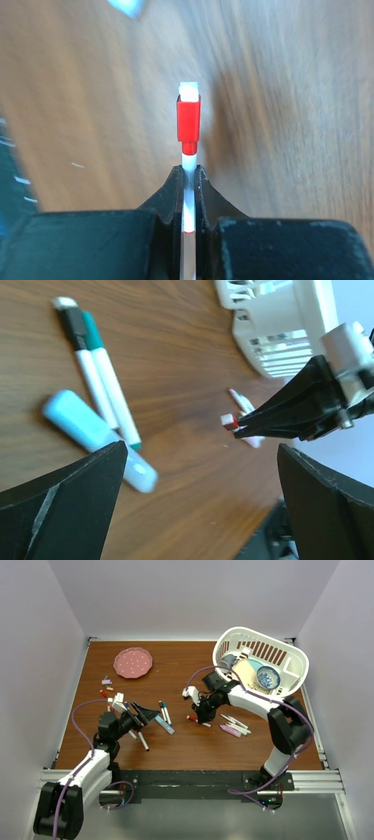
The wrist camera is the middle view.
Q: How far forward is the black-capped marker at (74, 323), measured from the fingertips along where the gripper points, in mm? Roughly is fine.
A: 97 mm
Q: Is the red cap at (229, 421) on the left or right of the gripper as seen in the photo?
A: right
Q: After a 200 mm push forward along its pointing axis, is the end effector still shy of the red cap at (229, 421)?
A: no
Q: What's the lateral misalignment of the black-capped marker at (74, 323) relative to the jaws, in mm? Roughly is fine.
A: left by 96 mm
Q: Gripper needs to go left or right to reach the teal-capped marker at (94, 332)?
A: left
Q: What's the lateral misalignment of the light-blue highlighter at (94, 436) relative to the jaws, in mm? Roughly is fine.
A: left by 80 mm
